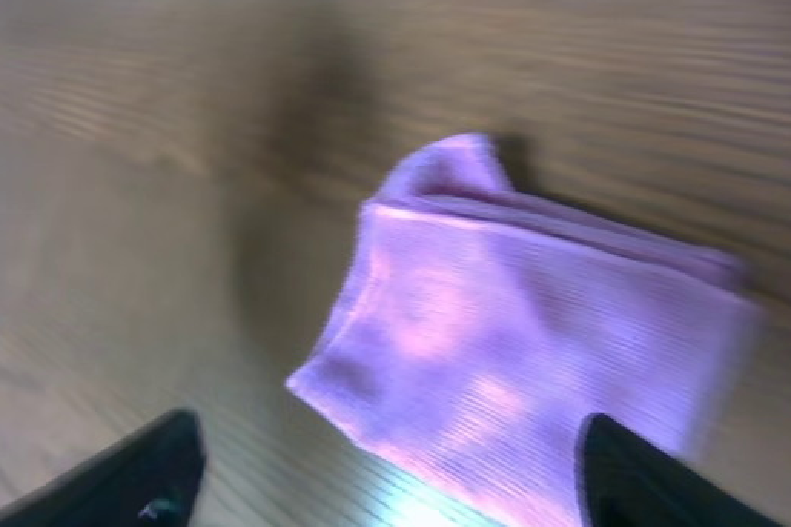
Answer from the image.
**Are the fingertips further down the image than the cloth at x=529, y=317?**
Yes

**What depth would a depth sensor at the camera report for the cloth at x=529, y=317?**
19.6 cm

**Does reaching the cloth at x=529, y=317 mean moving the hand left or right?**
Right

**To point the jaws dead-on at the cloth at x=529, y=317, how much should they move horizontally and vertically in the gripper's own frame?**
5.6 cm right; 2.8 cm down

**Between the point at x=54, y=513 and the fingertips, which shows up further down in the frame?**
The point at x=54, y=513

